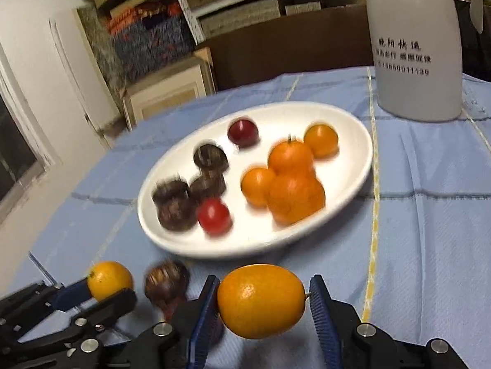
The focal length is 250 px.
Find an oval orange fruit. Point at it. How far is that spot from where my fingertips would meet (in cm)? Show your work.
Where the fingertips would meet: pixel (268, 287), depth ≈ 12.9 cm
Oval orange fruit: pixel (262, 301), depth ≈ 10.1 cm
Ahead = object depth - fingertip depth = 10.1 - 12.9 = -2.8 cm
Right of the fingertips ≈ -0.3 cm
Down from the fingertips ≈ -0.2 cm
Straight-line distance = √(ahead² + right² + down²) = √((-2.8)² + (-0.3)² + (-0.2)²) = 2.8 cm
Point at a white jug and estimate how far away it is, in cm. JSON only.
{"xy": [415, 38], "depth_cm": 20.9}
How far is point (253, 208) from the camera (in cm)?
24.2
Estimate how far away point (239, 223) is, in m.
0.232
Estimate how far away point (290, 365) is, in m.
0.140
